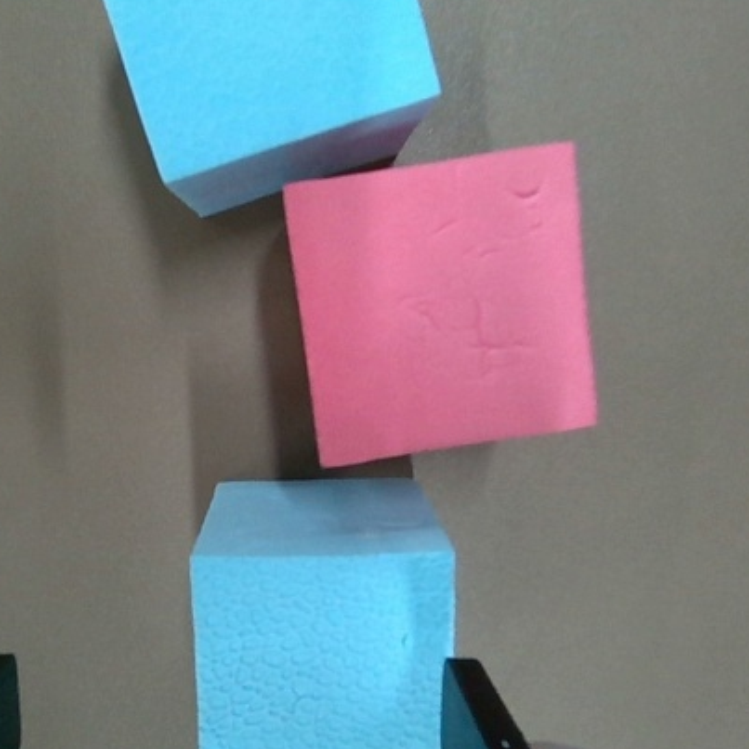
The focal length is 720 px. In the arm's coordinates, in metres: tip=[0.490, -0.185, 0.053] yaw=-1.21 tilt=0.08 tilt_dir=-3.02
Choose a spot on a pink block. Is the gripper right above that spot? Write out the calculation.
Pink block: pixel (441, 270)
Going straight down, the gripper lands at: (230, 696)
Gap right in the picture: about 0.046 m
Gap up in the picture: about 0.095 m
Picture right, in the arm's axes = (cos(yaw), sin(yaw)) = (cos(-1.21), sin(-1.21)) = (0.353, -0.936)
Picture up, in the arm's axes = (-sin(yaw), cos(yaw)) = (0.936, 0.353)
Move = gap right * picture right + gap up * picture up = 0.046 * (0.353, -0.936) + 0.095 * (0.936, 0.353) = (0.105, -0.010) m
New position = tip + move = (0.490, -0.185) + (0.105, -0.010) = (0.595, -0.195) m
Distance to move = sqrt(0.105^2 + (-0.010)^2) = 0.105 m
Lined up (within 0.02 m)? 0.105 >= 0.02, so no
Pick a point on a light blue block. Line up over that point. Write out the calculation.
Light blue block: pixel (320, 577)
Going straight down, the gripper lands at: (230, 696)
Gap right in the picture: about 0.021 m
Gap up in the picture: about 0.028 m
Picture right, in the arm's axes = (cos(yaw), sin(yaw)) = (cos(-1.21), sin(-1.21)) = (0.353, -0.936)
Picture up, in the arm's axes = (-sin(yaw), cos(yaw)) = (0.936, 0.353)
Move = gap right * picture right + gap up * picture up = 0.021 * (0.353, -0.936) + 0.028 * (0.936, 0.353) = (0.034, -0.010) m
New position = tip + move = (0.490, -0.185) + (0.034, -0.010) = (0.524, -0.195) m
Distance to move = sqrt(0.034^2 + (-0.010)^2) = 0.035 m
Lined up to begin with (within 0.02 m)? 0.035 >= 0.02, so no
